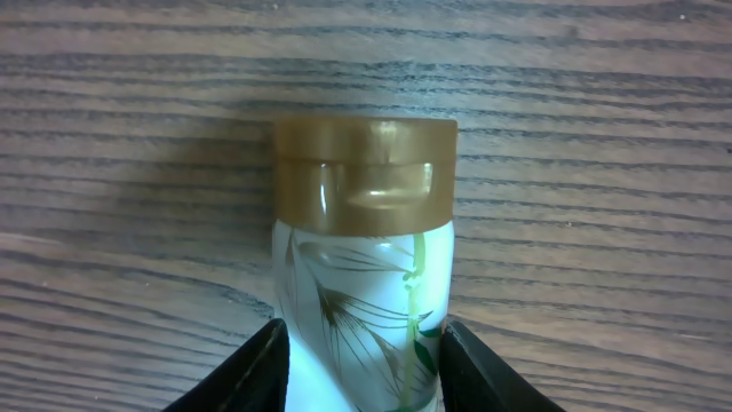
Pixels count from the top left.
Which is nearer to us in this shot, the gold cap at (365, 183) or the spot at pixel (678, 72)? the gold cap at (365, 183)
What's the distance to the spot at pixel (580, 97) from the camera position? 13.1 cm
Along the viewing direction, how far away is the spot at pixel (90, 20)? 11.6 cm
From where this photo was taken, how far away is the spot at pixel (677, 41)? 13.1 cm
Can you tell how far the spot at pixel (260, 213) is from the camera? 12.7 cm
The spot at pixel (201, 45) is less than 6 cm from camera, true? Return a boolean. false
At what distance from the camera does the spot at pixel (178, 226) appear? 12.5 cm
